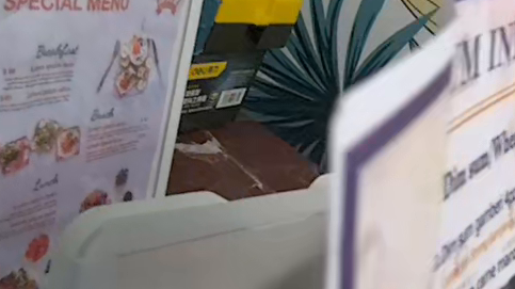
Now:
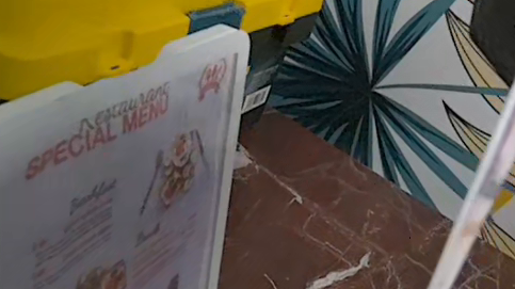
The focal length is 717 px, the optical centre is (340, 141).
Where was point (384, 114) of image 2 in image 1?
hidden
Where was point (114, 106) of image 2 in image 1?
out of view
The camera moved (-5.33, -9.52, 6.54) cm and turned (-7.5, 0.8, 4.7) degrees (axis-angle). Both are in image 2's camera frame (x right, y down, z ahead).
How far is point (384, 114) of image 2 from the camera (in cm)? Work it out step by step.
Same point in image 1: hidden, so can't triangulate
Estimated depth: about 79.9 cm
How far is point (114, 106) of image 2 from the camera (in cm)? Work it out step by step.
Same point in image 1: out of view, so can't triangulate
Estimated depth: about 27.3 cm
